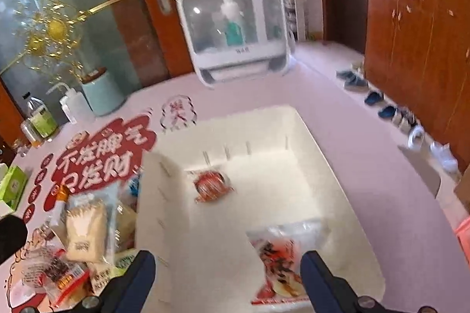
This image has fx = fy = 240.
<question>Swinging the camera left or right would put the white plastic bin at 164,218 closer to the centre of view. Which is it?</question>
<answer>left</answer>
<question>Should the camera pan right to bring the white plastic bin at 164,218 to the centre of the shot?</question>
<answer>no</answer>
